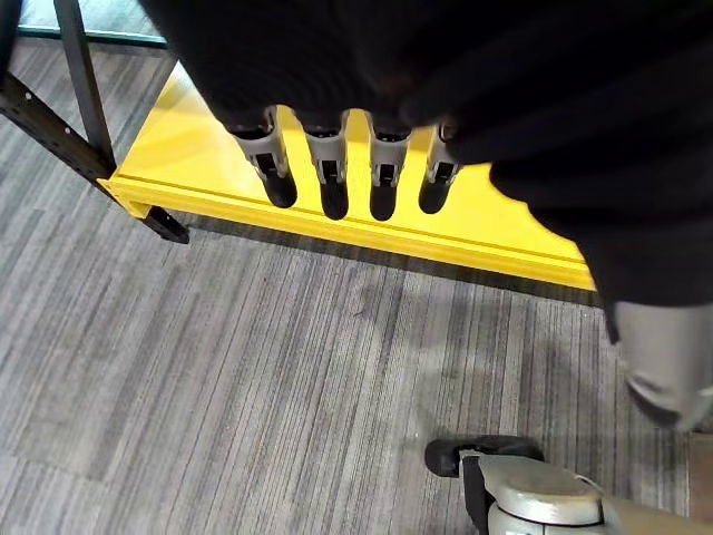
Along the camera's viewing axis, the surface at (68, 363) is 634 millimeters out.
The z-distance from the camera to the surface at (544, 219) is 73 millimeters.
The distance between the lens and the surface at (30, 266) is 696 millimeters.
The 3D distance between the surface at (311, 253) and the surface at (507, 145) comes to 624 millimeters.
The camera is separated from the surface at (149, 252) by 690 millimeters.
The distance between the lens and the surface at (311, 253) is 671 millimeters.
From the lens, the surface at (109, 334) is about 647 millimeters away.
